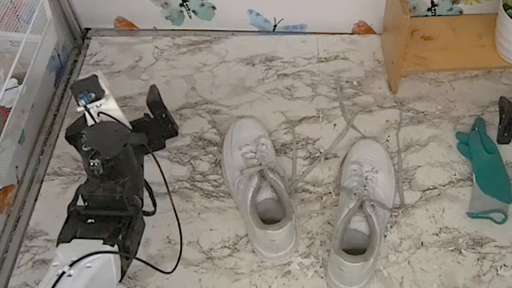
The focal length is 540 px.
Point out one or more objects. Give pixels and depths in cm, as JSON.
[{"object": "wooden shelf stand", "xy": [415, 44], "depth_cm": 113.0}]
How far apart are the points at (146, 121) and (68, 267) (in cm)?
23.4
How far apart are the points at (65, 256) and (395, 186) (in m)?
0.56
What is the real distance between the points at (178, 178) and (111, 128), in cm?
37.9
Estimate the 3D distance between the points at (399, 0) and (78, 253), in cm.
66.9
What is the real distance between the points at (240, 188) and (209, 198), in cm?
9.1
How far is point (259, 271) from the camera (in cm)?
89.1
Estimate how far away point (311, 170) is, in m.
1.01
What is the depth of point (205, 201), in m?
0.97
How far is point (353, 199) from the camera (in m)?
0.85
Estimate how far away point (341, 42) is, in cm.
122.3
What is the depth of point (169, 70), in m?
1.17
